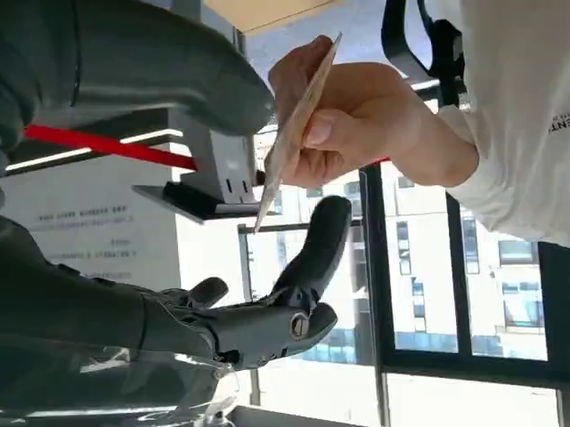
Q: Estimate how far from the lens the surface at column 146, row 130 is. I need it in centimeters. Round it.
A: 320 cm
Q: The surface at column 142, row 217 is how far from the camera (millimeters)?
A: 3219 mm
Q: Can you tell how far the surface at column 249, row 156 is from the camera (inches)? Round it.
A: 59 in
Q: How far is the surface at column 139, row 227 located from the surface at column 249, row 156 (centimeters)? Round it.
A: 208 cm
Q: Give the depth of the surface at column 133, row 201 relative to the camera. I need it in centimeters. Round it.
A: 324 cm
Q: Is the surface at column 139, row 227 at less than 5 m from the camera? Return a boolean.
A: true
